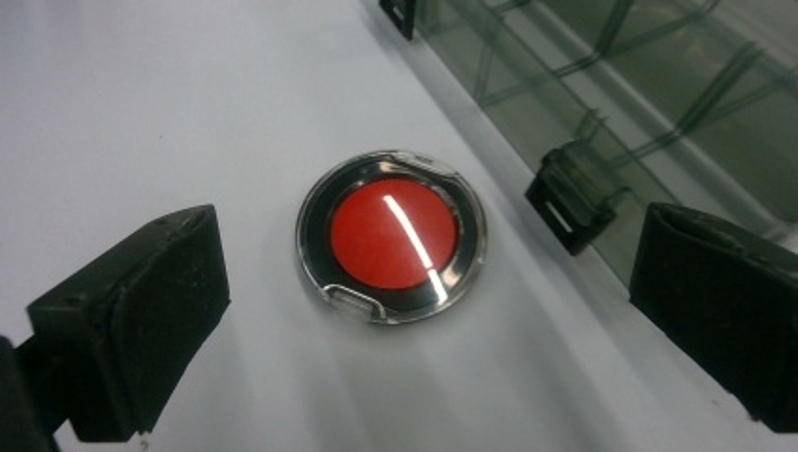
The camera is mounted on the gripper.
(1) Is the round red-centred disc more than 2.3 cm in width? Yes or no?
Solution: Yes
